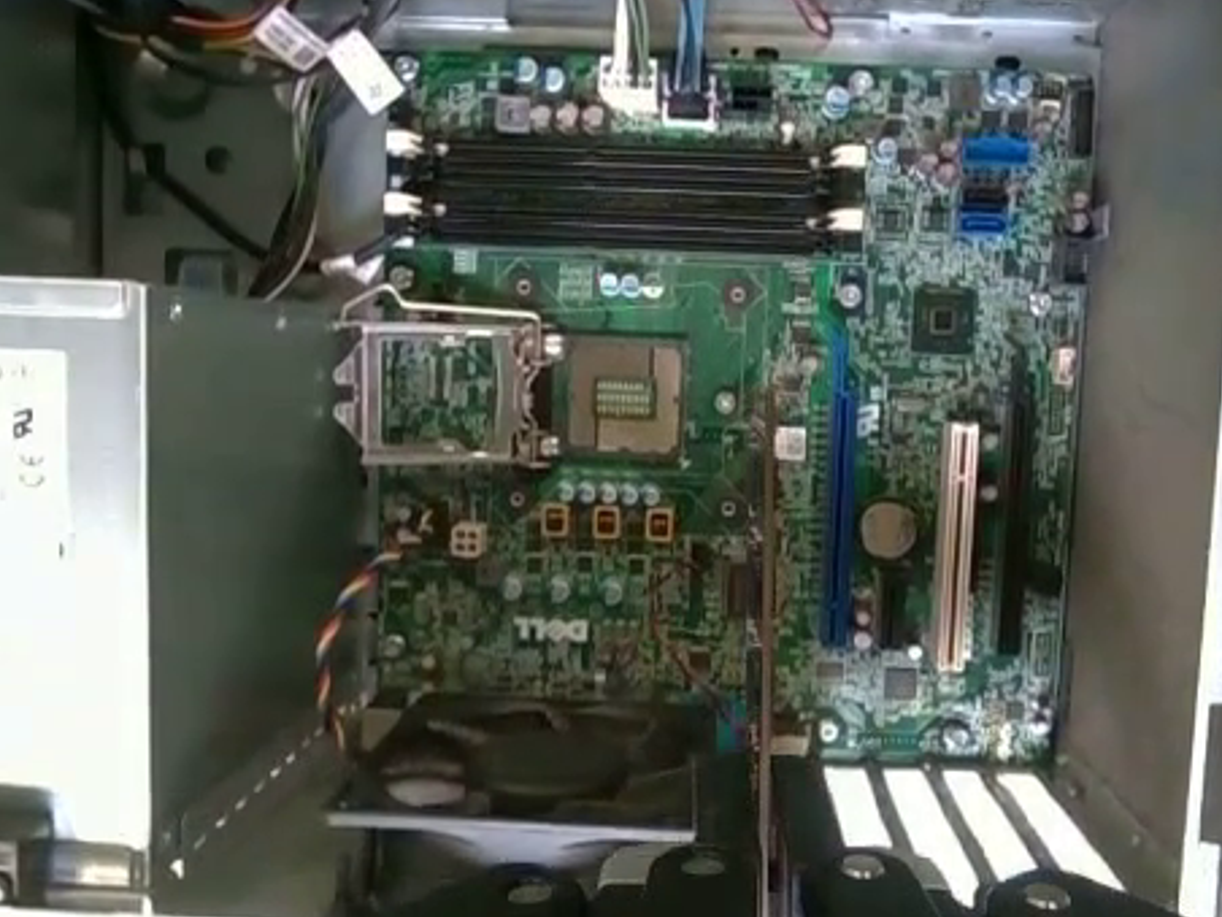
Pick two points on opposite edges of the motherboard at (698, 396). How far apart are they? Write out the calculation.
True span ≈ 24.4 cm
Edge pixels: (361, 377), (1073, 419)
Span in the image = √((1073 - 361)² + (419 - 377)²) = 713 px
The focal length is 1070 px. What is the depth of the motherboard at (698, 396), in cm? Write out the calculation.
Depth = focal length · true span / span in the image = 1070 · 24.4 / 713 = 36.6 cm
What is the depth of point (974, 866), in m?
0.307
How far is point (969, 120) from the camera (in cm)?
36.3
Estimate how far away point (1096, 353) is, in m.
0.360
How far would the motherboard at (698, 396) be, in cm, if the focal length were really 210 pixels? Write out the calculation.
Depth = focal length · true span / span in the image = 210 · 24.4 / 713 = 7.2 cm
